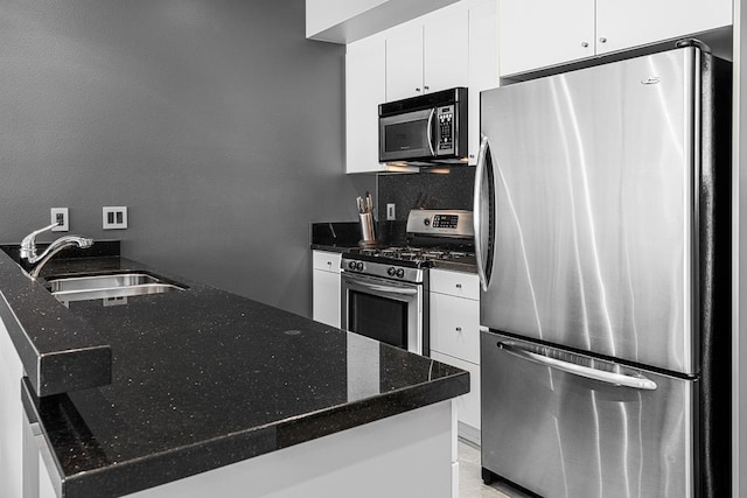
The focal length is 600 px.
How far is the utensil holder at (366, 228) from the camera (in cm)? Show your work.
Endpoints: (366, 212), (369, 244)
True size ~ 21.3 cm
Size in pixels = sqrt((369 - 366)**2 + (244 - 212)**2) = 32 px
Distance = focal length * true size / size in pixels = 600 * 21.3 / 32 = 399.4 cm
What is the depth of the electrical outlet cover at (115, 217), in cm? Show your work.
Endpoints: (102, 217), (128, 217)
True size ~ 13.5 cm
Size in pixels = 128 - 102 = 26 px
Distance = focal length * true size / size in pixels = 600 * 13.5 / 26 = 311.5 cm
